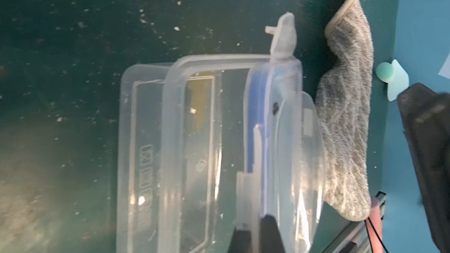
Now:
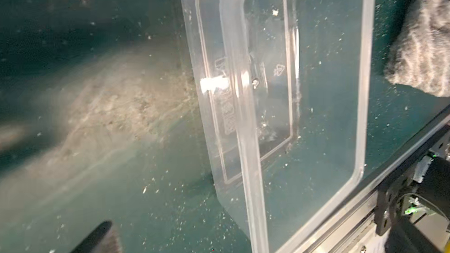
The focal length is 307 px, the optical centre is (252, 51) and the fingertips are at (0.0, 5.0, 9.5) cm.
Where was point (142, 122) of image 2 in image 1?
[27, 217]
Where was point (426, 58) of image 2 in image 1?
[331, 164]
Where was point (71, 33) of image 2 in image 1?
out of view
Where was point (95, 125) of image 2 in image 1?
out of view
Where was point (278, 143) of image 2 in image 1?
[194, 247]
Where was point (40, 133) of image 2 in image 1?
out of view
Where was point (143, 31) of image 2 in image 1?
[54, 112]
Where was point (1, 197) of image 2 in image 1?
out of view
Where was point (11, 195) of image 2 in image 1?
out of view
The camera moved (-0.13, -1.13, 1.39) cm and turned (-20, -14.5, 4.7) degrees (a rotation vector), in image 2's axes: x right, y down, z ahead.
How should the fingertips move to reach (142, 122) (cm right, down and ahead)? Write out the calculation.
In image 1: (27, 217)
Lens distortion: small, but non-square pixels can throw off triangulation
Depth by eye ≈ 13.8 cm
Right of the camera ≈ -4.9 cm
Down from the camera ≈ 2.9 cm
Offset = (right, down, depth) − fingertips = (-4.9, 2.9, 13.8) − (0.0, 5.0, 9.5) = (-4.9, -2.1, 4.3) cm
Is that point where the fingertips would close? no
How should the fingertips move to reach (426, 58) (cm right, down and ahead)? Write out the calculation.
In image 1: (331, 164)
Lens distortion: small, but non-square pixels can throw off triangulation
Depth by eye ≈ 28.1 cm
Right of the camera = (x − centre x) × depth / focal length = (426 − 252) × 28.1 / 307 = 15.9 cm
Down from the camera = (y − centre y) × depth / focal length = (58 − 51) × 28.1 / 307 = 0.6 cm
Offset = (right, down, depth) − fingertips = (15.9, 0.6, 28.1) − (0.0, 5.0, 9.5) = (15.9, -4.4, 18.6) cm
Is that point where the fingertips would close? no
